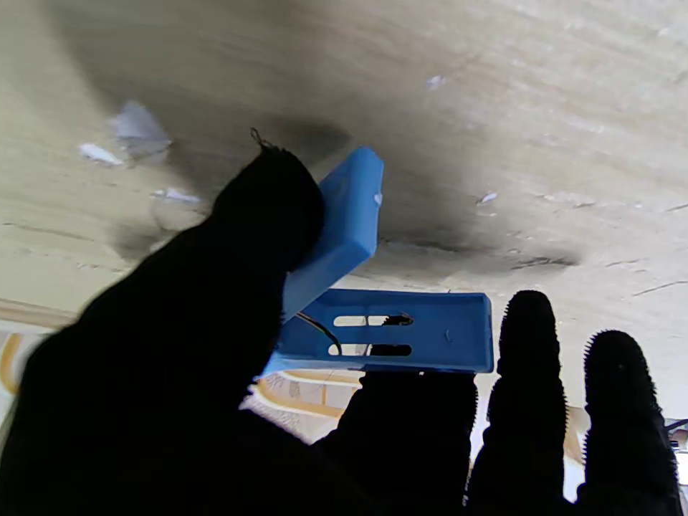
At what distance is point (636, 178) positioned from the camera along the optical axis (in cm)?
9.4

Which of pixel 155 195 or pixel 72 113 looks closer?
pixel 72 113

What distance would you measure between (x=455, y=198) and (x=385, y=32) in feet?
0.18

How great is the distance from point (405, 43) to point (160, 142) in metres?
0.07

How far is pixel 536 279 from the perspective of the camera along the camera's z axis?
0.505 ft

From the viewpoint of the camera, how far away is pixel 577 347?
0.23m

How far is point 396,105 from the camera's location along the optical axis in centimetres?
8.6

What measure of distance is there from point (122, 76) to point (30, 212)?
105 mm

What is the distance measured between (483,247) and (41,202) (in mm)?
164

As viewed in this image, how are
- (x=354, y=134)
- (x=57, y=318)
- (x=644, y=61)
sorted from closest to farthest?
(x=644, y=61) < (x=354, y=134) < (x=57, y=318)

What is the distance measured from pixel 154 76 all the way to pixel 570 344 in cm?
24.2

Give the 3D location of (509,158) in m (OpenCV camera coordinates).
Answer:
(0.042, -0.025, 0.095)

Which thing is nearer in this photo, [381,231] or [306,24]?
[306,24]

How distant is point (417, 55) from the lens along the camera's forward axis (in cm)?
7.5

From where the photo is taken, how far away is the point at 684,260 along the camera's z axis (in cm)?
12.5

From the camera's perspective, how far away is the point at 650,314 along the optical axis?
17.0cm

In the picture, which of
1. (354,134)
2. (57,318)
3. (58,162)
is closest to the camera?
(354,134)

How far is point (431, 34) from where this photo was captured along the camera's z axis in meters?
0.07

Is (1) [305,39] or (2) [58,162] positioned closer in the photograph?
(1) [305,39]

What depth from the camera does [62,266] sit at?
0.22 meters

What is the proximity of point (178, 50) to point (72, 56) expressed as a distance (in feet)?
0.08

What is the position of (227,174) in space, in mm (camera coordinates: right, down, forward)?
(-34, -25, 120)

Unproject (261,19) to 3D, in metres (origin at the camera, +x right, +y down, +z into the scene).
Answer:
(-0.015, -0.044, 0.074)
